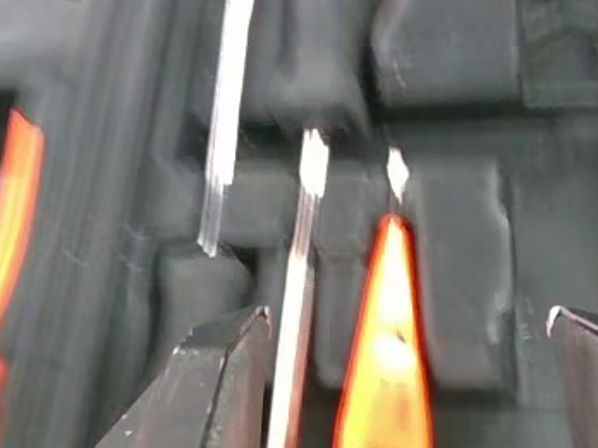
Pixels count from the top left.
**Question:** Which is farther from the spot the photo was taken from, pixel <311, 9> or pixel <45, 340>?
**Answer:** Pixel <311, 9>.

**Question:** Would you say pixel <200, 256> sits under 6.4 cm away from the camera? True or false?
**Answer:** False.

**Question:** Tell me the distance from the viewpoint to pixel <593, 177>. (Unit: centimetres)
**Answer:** About 15.3 cm.

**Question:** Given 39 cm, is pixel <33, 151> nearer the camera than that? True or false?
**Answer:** True.

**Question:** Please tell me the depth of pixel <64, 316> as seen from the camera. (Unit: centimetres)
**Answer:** About 14.8 cm.

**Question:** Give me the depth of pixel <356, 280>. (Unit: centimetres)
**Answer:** About 14.5 cm.

